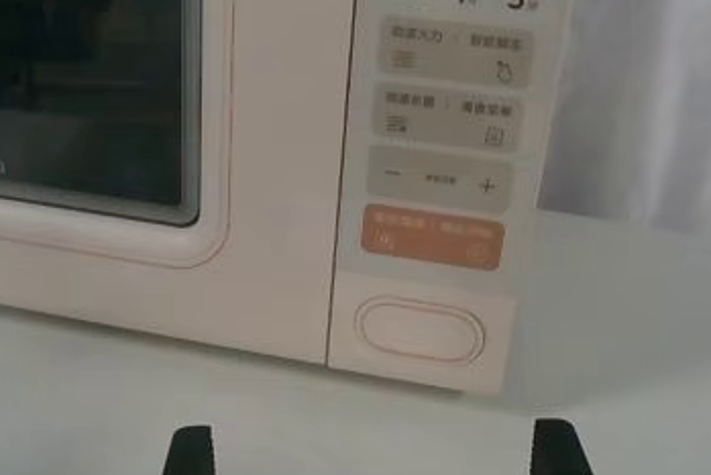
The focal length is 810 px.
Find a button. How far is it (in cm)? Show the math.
Location: (420, 329)
Edges: (358, 320), (483, 339)
Span in the image = √((483 - 358)² + (339 - 320)²) = 126 px
Real span ≈ 5.6 cm
Distance = focal length · real span / span in the image = 810 · 5.6 / 126 = 36.0 cm
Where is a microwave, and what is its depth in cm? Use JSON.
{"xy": [143, 43], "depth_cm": 34.3}
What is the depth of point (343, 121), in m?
0.329
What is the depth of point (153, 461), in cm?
33.1
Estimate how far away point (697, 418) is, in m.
0.385
